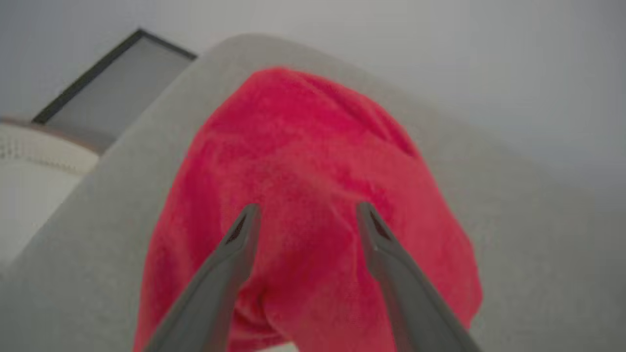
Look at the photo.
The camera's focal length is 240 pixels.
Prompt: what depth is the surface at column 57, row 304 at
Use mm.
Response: The camera is 168 mm from the surface at column 57, row 304.

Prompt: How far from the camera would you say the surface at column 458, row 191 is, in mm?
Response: Close to 278 mm.

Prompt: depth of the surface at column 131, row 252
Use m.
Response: Somewhere near 0.191 m.

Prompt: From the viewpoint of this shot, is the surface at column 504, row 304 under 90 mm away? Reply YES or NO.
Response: NO.

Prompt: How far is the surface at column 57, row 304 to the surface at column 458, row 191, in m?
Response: Roughly 0.387 m in a straight line.

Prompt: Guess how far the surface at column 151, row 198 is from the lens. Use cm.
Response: I'd say 21.5 cm.

